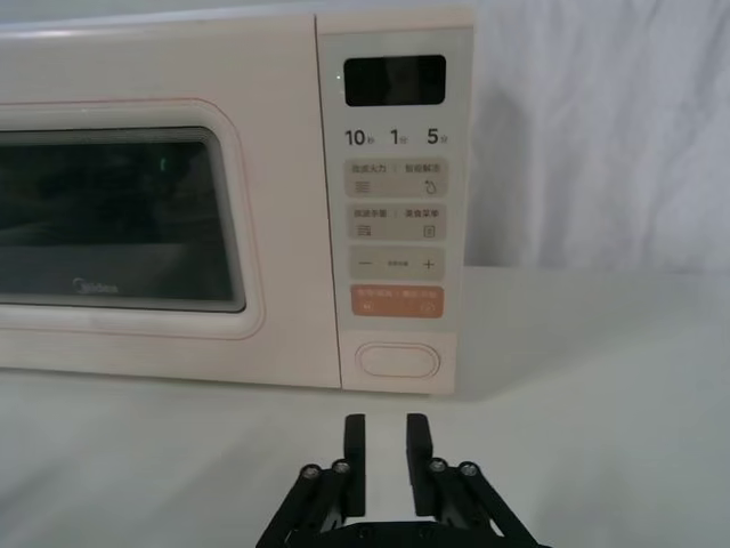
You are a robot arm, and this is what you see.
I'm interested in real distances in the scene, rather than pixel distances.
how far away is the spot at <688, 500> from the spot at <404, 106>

Approximately 27.1 centimetres.

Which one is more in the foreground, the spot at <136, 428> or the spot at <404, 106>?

The spot at <404, 106>.

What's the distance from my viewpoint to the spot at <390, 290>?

Approximately 28.5 centimetres.

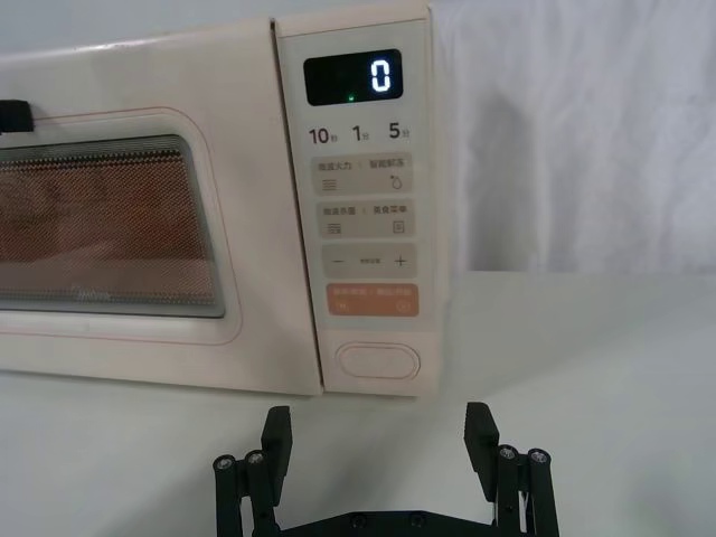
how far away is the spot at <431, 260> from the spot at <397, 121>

Approximately 8.1 centimetres.

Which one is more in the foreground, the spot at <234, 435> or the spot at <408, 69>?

The spot at <408, 69>.

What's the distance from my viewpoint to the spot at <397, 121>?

Approximately 23.4 centimetres.

